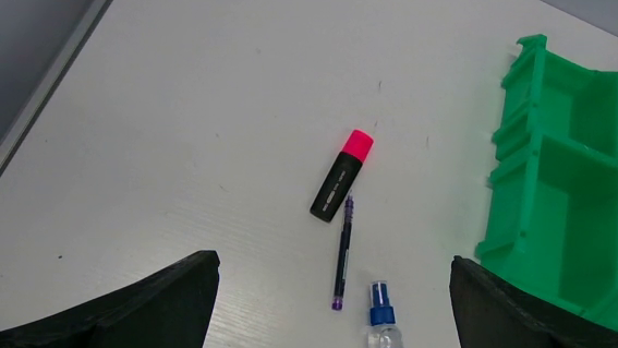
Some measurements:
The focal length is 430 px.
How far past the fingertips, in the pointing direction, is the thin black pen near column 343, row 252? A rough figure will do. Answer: Roughly 6 inches.
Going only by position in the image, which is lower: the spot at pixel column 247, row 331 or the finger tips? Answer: The spot at pixel column 247, row 331.
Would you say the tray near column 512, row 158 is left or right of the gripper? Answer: Right.
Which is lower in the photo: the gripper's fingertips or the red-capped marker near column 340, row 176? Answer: The gripper's fingertips.
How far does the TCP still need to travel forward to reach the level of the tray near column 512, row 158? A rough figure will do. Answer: Roughly 10 inches.
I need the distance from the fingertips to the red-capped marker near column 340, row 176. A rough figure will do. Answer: Roughly 11 inches.
